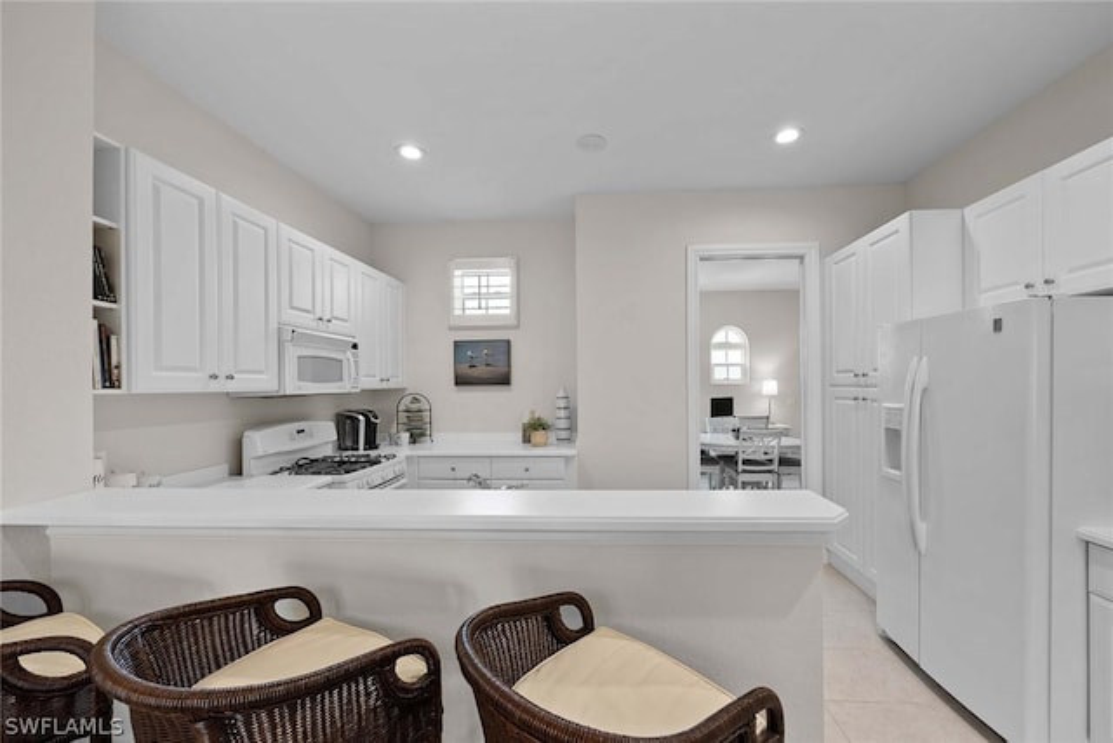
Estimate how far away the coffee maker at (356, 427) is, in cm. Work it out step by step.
Opposite edges: (334, 422), (379, 422)
Actual size: about 31.4 cm
Size in pixels = 379 - 334 = 45 px
Focal length: about 540 px
Depth = focal length * actual size / size in pixels = 540 * 31.4 / 45 = 376.8 cm
